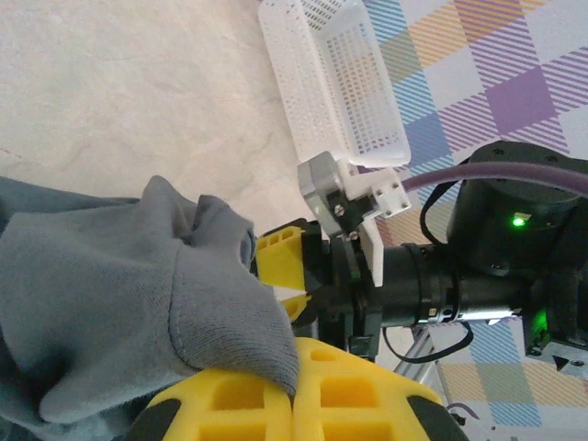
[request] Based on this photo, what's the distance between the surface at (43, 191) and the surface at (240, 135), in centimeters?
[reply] 27.6 centimeters
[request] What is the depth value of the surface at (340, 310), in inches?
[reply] 8.3 inches
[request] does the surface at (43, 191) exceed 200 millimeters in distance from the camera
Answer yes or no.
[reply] Yes
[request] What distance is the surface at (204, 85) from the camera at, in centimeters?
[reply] 47.5 centimeters
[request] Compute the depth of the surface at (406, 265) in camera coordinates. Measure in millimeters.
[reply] 241 millimeters
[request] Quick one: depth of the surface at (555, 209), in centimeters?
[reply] 17.9 centimeters
